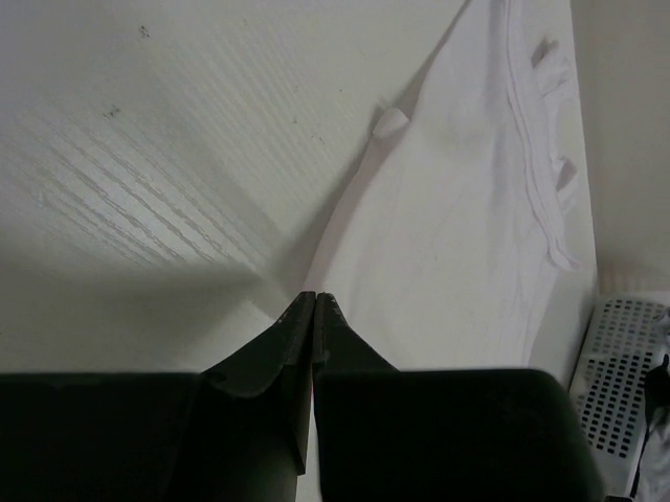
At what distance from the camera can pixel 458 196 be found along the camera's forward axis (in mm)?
263

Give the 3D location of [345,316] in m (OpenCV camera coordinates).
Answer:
(0.009, 0.029, 0.197)

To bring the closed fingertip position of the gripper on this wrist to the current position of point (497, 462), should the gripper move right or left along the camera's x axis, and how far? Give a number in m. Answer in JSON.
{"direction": "right", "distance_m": 0.017}

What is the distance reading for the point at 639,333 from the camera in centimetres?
62.4

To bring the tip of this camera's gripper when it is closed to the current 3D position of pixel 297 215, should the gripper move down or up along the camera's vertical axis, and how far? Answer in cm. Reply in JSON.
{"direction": "up", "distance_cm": 3.3}

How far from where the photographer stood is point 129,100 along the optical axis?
0.11 metres

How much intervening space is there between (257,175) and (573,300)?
573 millimetres

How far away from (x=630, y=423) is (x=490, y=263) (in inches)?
17.52

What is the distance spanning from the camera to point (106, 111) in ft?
0.35

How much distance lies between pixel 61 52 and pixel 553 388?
123 mm

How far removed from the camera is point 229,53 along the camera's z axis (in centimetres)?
13.1

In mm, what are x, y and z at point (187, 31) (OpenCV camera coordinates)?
(-41, -67, 120)

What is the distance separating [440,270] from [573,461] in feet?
0.79

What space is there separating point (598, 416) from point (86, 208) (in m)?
0.72

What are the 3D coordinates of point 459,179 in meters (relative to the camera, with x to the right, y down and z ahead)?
(0.084, -0.050, 0.260)

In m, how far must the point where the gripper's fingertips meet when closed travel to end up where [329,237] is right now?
0.04

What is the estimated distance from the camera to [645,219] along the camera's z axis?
57.5 centimetres

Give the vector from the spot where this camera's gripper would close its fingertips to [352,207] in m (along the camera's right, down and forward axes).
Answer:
(0.016, -0.039, 0.038)

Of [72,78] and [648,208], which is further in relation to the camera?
[648,208]

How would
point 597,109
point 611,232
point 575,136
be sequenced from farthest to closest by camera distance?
point 611,232
point 597,109
point 575,136

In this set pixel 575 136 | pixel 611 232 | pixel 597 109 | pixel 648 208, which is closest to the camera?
pixel 575 136

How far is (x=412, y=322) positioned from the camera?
0.815ft

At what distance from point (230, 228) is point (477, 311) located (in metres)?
0.24

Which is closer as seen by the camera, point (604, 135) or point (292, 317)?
point (292, 317)

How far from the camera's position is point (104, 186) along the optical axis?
0.364 ft

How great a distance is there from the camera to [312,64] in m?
0.16

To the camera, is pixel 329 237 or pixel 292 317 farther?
pixel 329 237
